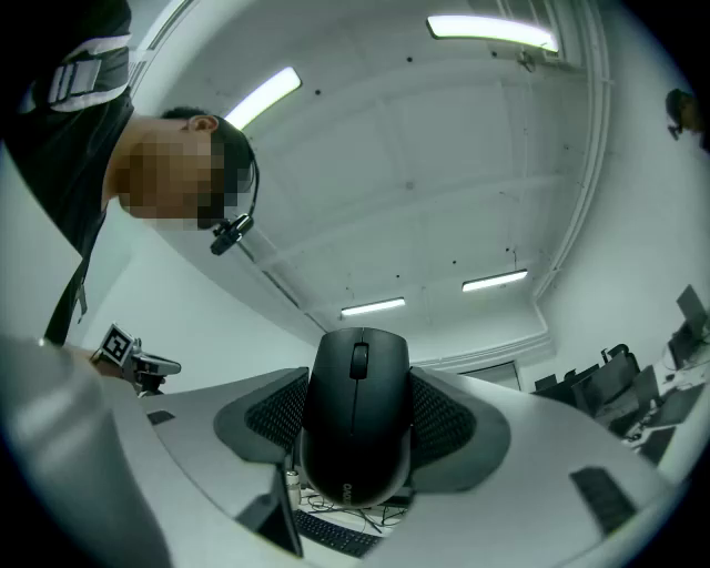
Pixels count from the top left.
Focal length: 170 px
Estimate the distance from the camera to the surface at (x=224, y=308). Measure in cm.

211 centimetres

From the camera's viewpoint, is the surface at (x=383, y=217) closer in than the surface at (x=332, y=279)? Yes or no?

Yes

How far is it from the surface at (x=256, y=257) over to the surface at (x=224, y=308) in cm?

121 centimetres

What's the camera's distance to the surface at (x=256, y=257) in cm?

294 centimetres

Estimate depth: the surface at (x=462, y=332). Measure in cm.

326 centimetres

For this image, determine the depth of the surface at (x=429, y=273). Measure in cm.

301 centimetres

